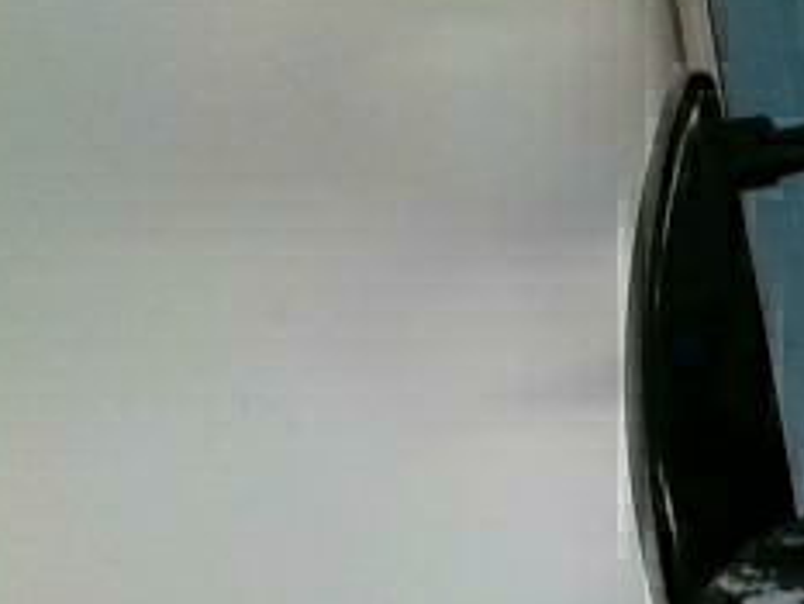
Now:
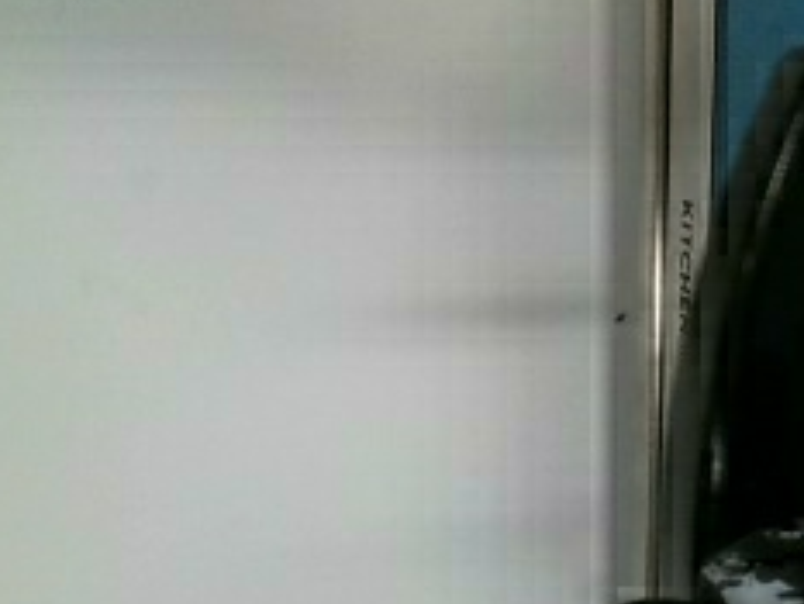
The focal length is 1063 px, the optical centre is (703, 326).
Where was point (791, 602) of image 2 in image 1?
on the gripper
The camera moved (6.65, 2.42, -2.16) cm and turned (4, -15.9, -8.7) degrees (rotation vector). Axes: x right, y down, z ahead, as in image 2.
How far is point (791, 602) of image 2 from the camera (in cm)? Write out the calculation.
Match in image 1: it moves with the camera, so can't triangulate
Estimated depth ~ 11.4 cm
